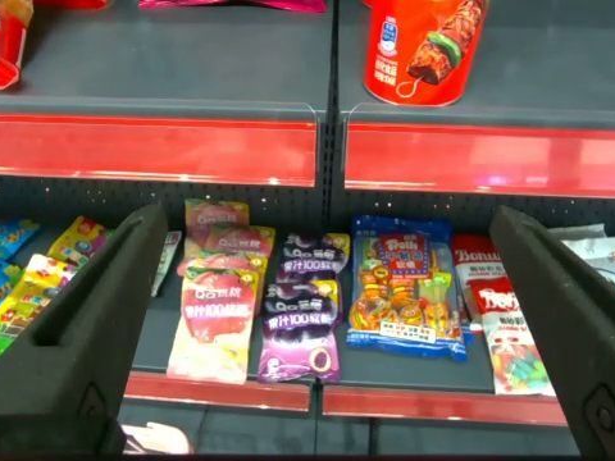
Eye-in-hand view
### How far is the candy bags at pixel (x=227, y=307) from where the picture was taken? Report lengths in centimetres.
58.9 cm.

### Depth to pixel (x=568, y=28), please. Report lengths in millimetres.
335 mm.

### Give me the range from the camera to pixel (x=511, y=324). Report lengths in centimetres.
57.5 cm.

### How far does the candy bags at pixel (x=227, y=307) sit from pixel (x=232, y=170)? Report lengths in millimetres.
366 mm.

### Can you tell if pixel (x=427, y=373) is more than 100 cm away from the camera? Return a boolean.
False

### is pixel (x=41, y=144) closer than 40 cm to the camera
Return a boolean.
True

